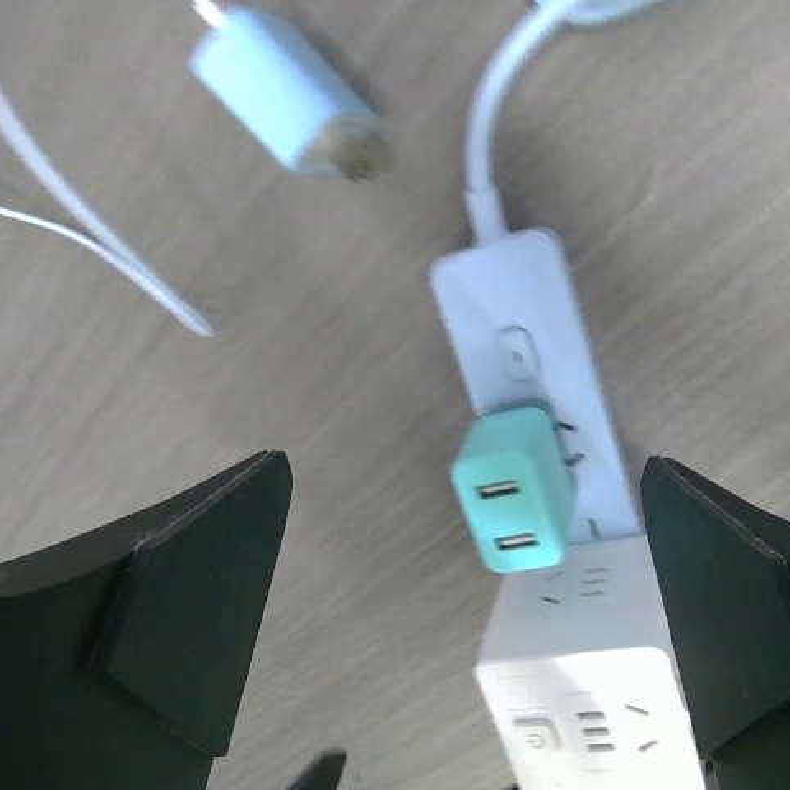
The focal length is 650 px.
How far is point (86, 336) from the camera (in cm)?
29.1
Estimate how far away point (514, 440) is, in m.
0.189
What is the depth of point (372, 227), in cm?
24.3
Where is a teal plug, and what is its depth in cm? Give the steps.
Position in the image: (511, 476)
Opposite edges: (491, 416), (540, 566)
Size in the image = √((540 - 491)² + (566 - 416)²) = 158 px
Real size ≈ 4.9 cm
Distance from the camera = focal length × real size / size in the image = 650 × 4.9 / 158 = 20.2 cm
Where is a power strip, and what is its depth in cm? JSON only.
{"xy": [576, 675], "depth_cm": 18.7}
